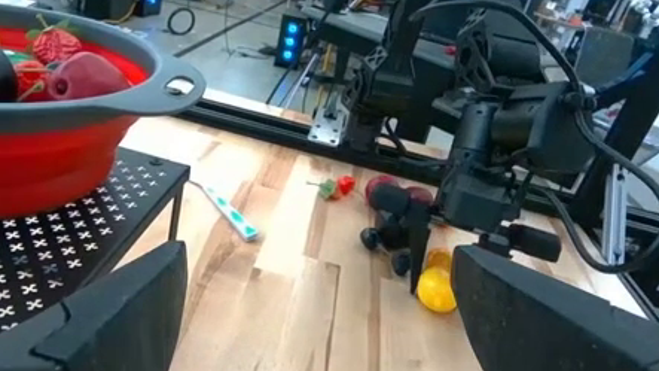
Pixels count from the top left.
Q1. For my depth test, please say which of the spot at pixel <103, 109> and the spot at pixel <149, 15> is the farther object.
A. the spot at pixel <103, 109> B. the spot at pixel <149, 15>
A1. B

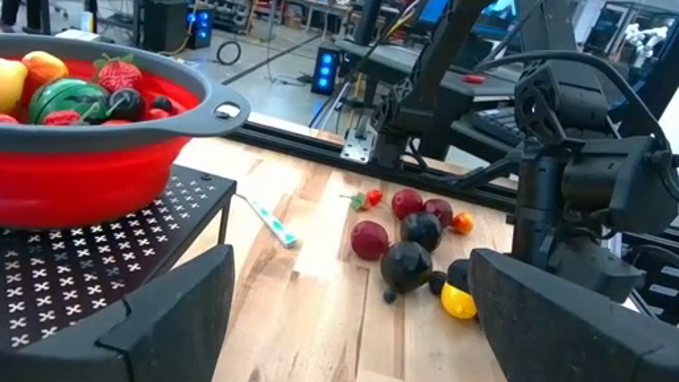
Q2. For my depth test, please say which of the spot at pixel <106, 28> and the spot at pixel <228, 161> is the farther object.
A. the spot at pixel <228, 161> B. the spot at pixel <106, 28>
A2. B

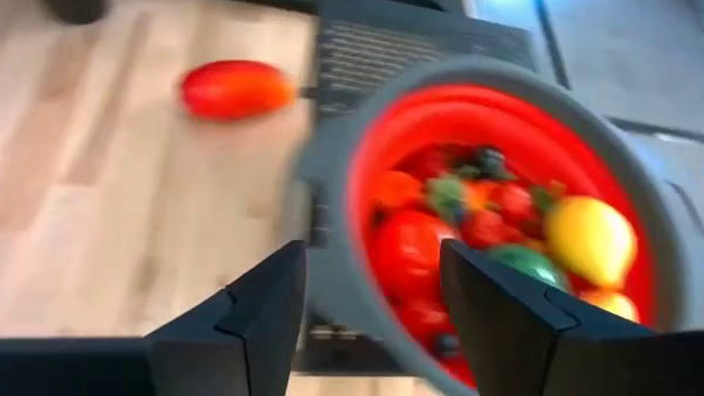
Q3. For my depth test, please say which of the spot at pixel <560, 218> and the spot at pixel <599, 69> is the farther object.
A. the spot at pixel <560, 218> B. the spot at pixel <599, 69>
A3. B

